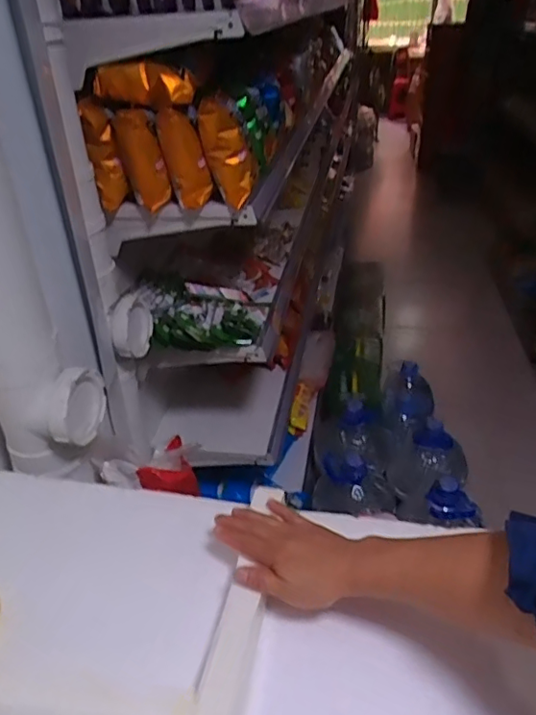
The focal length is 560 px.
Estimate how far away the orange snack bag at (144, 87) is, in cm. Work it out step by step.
Edges: (94, 76), (195, 90)
Actual span ≈ 17.1 cm
Span in the image = sqrt((195 - 94)^2 + (90 - 76)^2) = 102 px
Depth = focal length * actual span / span in the image = 560 * 17.1 / 102 = 93.9 cm
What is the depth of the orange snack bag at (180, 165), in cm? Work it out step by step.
Edges: (166, 107), (199, 210)
Actual span ≈ 19.1 cm
Span in the image = sqrt((199 - 166)^2 + (210 - 107)^2) = 108 px
Depth = focal length * actual span / span in the image = 560 * 19.1 / 108 = 99.0 cm
